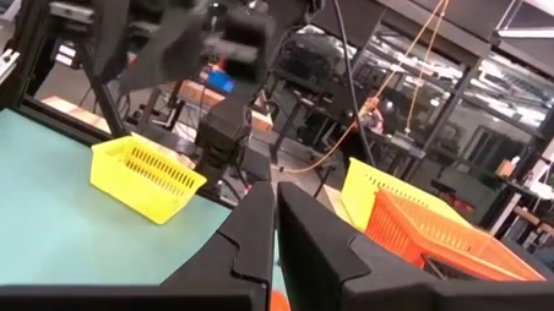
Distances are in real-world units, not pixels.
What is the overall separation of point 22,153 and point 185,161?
0.966ft

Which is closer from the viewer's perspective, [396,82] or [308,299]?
[308,299]

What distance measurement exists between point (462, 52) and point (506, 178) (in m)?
1.305

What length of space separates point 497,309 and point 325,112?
158.72 inches

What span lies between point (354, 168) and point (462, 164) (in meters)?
4.297

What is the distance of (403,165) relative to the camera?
441.5 cm

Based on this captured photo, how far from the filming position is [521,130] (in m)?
4.292

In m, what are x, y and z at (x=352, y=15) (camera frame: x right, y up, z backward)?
(0.756, 1.422, -4.044)

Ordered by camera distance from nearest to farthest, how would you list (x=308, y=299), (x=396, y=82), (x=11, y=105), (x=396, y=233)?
(x=308, y=299) < (x=396, y=233) < (x=11, y=105) < (x=396, y=82)

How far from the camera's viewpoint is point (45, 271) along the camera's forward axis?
383 millimetres

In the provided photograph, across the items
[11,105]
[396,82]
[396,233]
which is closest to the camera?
[396,233]

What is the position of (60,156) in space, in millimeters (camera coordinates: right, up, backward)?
(-332, -1, -590)

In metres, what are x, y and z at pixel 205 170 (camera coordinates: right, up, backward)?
(-0.126, -0.026, -0.696)

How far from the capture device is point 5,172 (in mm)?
492

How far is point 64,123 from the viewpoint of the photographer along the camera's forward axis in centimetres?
68.2

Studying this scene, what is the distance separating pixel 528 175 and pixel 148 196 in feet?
13.304

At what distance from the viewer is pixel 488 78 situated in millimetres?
4185

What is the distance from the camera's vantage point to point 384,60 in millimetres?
4142

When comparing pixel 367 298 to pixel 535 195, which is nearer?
pixel 367 298

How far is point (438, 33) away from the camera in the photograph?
4.079 meters

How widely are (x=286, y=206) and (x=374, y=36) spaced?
4.292m

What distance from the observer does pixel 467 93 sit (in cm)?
422.4
